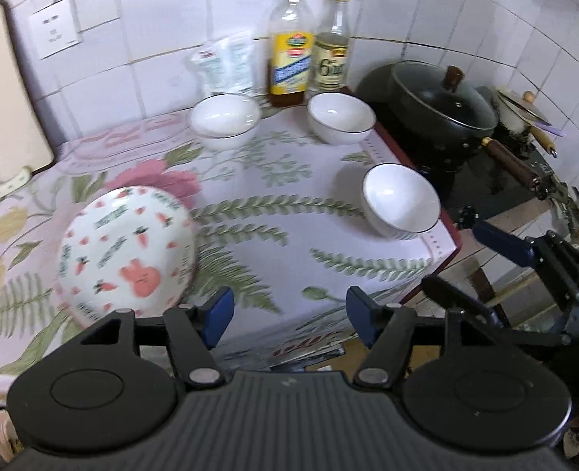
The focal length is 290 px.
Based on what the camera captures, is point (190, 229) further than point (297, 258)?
No

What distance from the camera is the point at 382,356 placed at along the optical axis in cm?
6.9

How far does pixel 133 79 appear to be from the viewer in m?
0.422

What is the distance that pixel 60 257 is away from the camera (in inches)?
11.37

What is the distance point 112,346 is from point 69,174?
0.517m

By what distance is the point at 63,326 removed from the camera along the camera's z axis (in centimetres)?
28.7

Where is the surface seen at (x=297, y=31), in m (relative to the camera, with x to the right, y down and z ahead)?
(0.014, -0.354, 0.412)

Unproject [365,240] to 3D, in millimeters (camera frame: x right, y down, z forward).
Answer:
(107, 8, 396)

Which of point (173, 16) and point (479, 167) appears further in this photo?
point (479, 167)

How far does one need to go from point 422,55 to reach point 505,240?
2.151 ft

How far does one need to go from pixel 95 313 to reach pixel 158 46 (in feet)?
1.444

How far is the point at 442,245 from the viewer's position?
1.335ft

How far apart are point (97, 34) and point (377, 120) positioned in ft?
1.894

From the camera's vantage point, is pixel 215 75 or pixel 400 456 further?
pixel 215 75

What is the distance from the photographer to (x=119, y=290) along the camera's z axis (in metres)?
0.304

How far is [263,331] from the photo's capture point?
326 millimetres

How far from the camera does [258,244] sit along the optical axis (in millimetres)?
381

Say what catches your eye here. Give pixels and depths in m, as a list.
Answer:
- white packet (228, 70): 0.452 m
- black lidded pot (442, 98): 0.448 m
- rabbit-and-carrot plate (126, 254): 0.329 m
